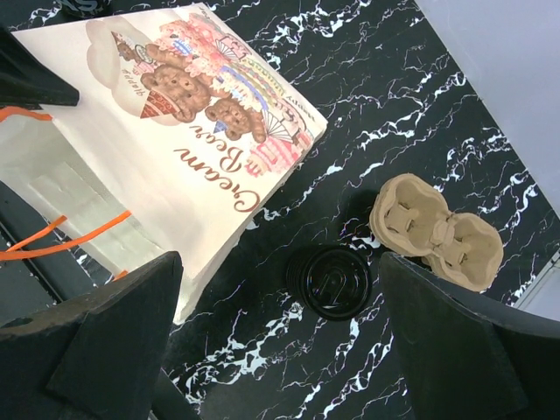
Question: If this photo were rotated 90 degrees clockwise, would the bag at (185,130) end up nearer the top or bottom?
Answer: top

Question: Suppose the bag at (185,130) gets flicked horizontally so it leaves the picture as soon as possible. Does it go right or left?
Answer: left

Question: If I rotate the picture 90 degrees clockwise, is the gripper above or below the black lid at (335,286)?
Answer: above

